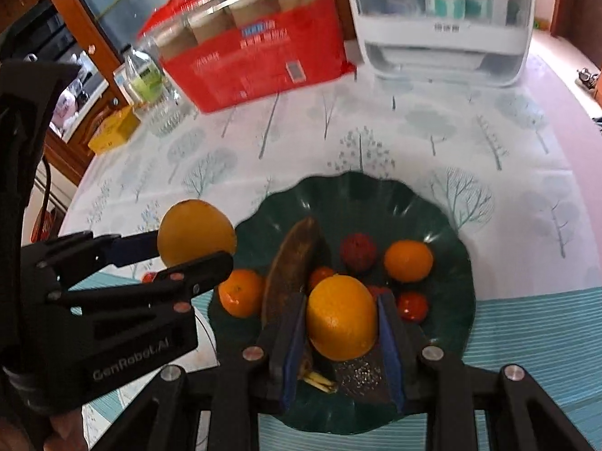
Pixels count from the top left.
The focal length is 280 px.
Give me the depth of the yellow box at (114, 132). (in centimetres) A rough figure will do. 47 cm
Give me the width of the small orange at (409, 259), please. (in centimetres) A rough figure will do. 4 cm
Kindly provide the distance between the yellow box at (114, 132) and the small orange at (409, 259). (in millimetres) 701 mm
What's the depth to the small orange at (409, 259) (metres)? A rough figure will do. 0.21 m
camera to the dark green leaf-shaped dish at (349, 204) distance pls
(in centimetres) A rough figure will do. 27 cm
